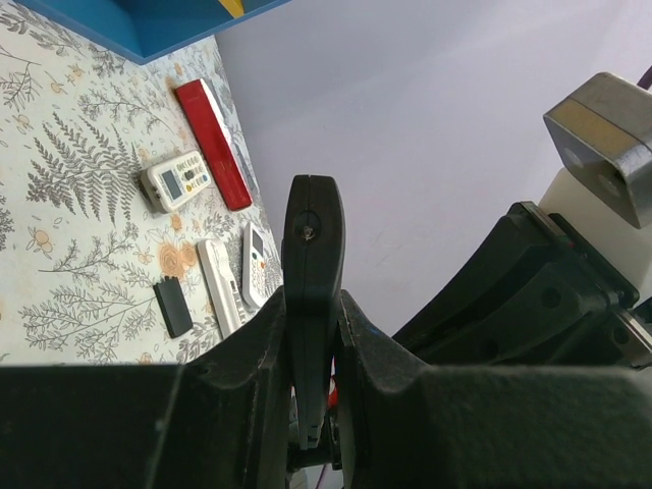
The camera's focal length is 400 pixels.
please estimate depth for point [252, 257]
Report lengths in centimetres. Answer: Roughly 59.6 cm.
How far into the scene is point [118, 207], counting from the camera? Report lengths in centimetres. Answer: Roughly 36.5 cm.
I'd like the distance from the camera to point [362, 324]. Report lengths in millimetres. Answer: Roughly 103 mm.
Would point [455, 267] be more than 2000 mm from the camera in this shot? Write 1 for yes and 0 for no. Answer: 0
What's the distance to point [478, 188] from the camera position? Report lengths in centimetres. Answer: Roughly 75.5 cm.
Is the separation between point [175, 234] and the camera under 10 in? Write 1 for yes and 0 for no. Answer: 0
